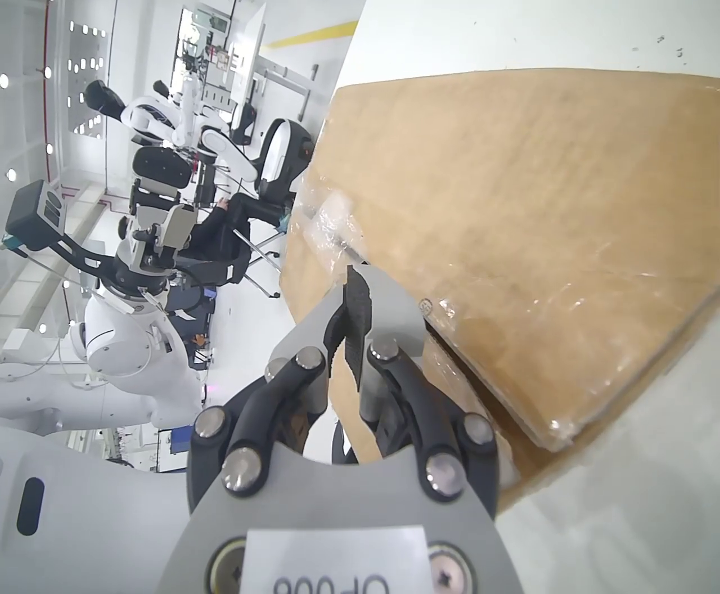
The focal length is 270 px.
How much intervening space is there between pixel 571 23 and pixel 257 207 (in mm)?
2064

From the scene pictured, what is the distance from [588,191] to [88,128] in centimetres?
817.6

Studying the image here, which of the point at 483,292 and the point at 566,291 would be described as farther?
the point at 483,292

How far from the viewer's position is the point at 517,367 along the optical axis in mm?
95

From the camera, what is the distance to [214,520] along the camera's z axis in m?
0.05

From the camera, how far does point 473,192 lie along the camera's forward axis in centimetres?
12.1

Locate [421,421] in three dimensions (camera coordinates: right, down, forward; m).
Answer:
(0.018, 0.033, 0.067)

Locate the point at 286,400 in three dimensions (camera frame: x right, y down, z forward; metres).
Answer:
(-0.017, 0.030, 0.074)

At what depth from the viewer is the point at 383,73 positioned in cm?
46.8

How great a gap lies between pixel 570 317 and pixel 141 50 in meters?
7.79

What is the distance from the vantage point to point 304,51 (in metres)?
2.58

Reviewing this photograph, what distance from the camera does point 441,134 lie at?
0.460 ft

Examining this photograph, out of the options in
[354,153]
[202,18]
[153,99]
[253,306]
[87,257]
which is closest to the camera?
[354,153]

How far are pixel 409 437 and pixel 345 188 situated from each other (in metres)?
0.20

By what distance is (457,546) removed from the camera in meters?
0.05

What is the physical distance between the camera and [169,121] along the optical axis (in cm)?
170.4

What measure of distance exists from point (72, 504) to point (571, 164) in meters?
0.58

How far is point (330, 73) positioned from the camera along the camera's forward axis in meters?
2.05

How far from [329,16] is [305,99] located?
0.71 m

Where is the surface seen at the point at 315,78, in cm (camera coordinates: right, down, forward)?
(-28.9, -186.4, 230.0)

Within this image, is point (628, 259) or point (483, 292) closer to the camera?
point (628, 259)

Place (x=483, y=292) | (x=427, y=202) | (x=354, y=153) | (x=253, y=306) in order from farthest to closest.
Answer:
1. (x=253, y=306)
2. (x=354, y=153)
3. (x=427, y=202)
4. (x=483, y=292)

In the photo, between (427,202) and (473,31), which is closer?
(427,202)
